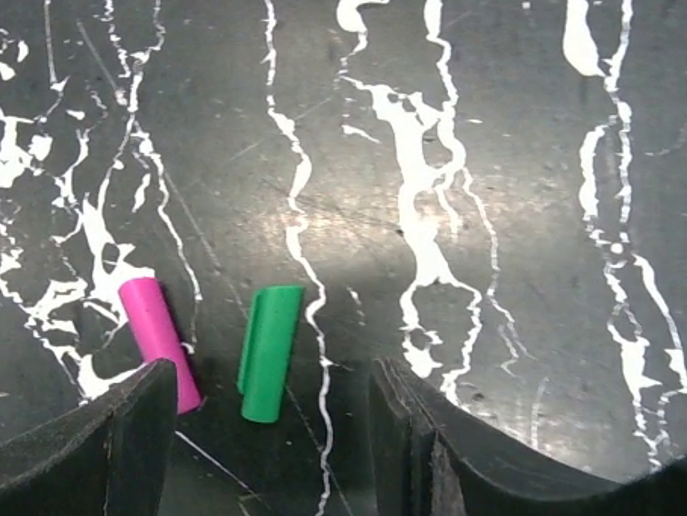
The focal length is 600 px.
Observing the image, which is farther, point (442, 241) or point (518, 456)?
point (442, 241)

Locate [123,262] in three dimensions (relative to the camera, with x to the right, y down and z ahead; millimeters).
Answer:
(-69, 1, 183)

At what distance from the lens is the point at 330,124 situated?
0.609 feet

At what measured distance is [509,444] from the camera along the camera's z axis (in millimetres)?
90

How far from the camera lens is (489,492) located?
0.205 ft

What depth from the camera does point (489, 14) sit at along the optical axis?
188 millimetres

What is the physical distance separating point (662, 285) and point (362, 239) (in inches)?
3.60

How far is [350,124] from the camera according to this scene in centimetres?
18.6

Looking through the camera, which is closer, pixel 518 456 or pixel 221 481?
pixel 518 456

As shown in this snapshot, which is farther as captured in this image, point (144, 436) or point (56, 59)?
point (56, 59)

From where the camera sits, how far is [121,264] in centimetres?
18.3

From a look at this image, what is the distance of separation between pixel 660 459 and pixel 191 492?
14.5 centimetres

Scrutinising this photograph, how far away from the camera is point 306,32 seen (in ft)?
0.61

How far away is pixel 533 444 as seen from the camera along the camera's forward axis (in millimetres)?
183

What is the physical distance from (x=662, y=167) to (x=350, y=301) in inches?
4.01

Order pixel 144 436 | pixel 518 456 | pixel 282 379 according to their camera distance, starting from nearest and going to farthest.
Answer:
pixel 518 456
pixel 144 436
pixel 282 379

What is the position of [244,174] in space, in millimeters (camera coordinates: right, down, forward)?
(-31, -25, 185)

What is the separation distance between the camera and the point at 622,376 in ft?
0.60

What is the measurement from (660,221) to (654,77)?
0.141ft

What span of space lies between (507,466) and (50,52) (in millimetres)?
181

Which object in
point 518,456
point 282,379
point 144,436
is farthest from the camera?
point 282,379

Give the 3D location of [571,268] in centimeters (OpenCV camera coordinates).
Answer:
(6.9, 0.3, 18.5)

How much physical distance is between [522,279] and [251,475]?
0.339 feet
